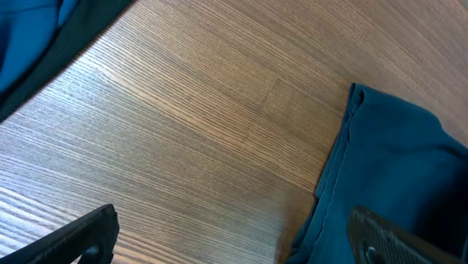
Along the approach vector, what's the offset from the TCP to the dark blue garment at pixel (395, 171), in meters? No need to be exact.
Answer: Roughly 0.20 m.
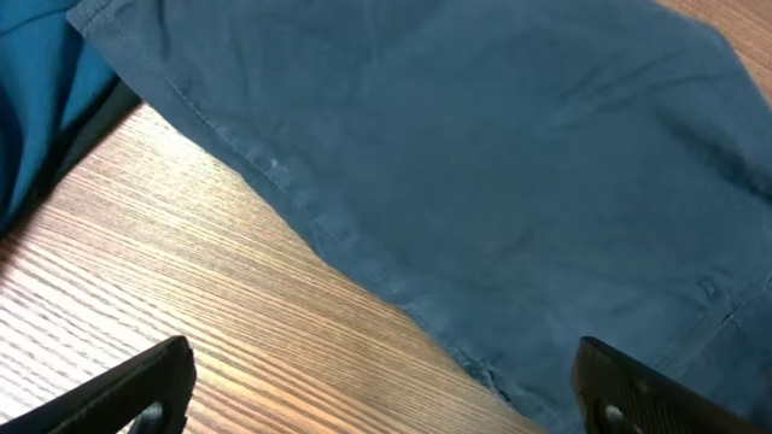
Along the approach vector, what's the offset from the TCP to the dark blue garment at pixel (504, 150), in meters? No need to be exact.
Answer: Roughly 0.17 m.
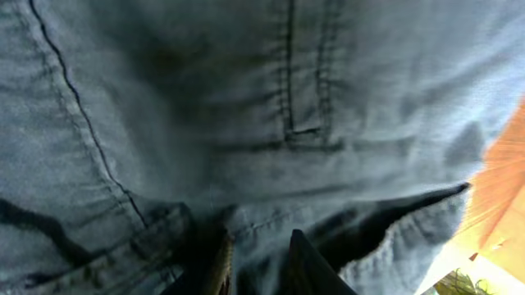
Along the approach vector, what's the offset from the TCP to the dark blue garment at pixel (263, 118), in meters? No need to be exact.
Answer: Roughly 0.01 m.
